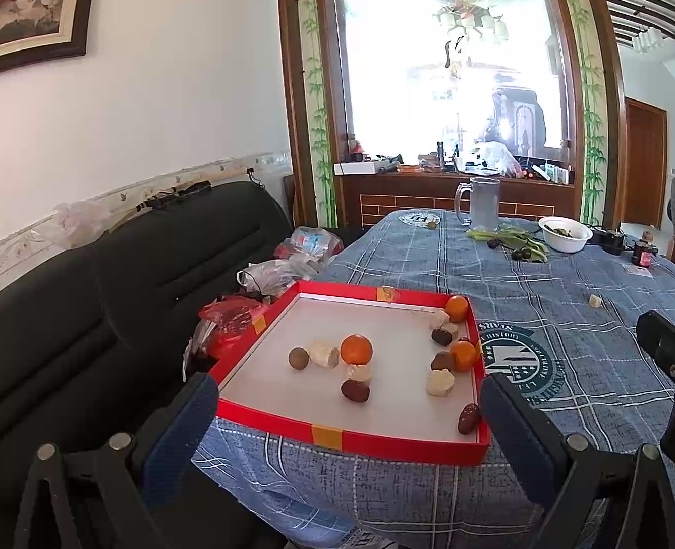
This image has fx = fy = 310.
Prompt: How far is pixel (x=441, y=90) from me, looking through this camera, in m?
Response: Pixel (x=441, y=90) sits about 1.300 metres away.

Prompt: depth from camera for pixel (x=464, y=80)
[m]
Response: I'd estimate 1.224 metres.

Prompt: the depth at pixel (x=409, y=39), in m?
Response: Estimated at 1.244 metres.

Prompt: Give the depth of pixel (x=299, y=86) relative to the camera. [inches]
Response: Looks like 58.7 inches.

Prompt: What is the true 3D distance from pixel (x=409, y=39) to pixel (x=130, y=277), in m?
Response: approx 1.645 metres

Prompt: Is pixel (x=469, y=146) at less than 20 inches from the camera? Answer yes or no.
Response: No

